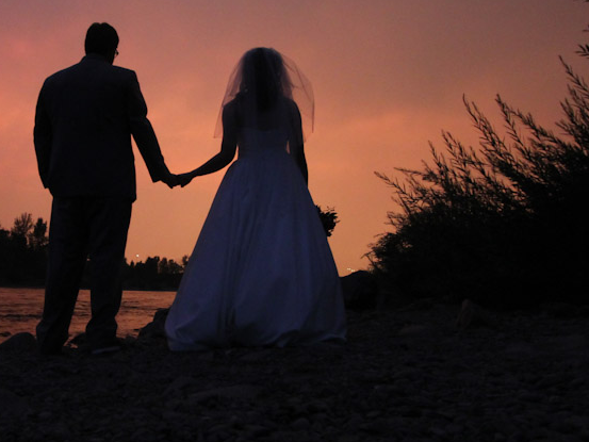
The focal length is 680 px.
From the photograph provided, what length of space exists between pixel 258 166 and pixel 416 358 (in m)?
2.22

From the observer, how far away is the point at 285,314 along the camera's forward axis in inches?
222

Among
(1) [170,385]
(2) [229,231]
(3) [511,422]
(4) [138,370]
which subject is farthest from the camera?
(2) [229,231]

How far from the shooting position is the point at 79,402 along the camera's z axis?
390 cm

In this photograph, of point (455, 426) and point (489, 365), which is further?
point (489, 365)

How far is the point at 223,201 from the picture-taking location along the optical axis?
5.96 meters

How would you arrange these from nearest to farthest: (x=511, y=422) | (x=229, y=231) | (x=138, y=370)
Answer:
1. (x=511, y=422)
2. (x=138, y=370)
3. (x=229, y=231)

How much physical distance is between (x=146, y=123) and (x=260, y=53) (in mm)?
1216

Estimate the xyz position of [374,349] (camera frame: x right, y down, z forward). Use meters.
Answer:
(0.57, 0.96, 5.32)

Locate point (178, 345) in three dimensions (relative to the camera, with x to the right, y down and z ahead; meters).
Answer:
(-0.99, 1.04, 5.68)

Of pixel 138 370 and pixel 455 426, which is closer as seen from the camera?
pixel 455 426

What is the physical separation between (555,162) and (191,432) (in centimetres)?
652

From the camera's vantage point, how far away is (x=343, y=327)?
587 cm

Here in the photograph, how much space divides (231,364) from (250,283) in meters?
0.97

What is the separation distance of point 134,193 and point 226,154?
2.96ft

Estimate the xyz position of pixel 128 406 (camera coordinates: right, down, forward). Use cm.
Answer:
(-92, 102, 371)

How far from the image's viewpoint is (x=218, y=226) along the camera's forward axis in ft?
19.3

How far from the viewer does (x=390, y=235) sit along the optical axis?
47.1ft

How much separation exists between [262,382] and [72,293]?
285 centimetres

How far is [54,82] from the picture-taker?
5.87 metres

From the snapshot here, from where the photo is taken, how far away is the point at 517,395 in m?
3.44

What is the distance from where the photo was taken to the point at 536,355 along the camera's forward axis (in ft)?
15.3

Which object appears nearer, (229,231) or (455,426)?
(455,426)
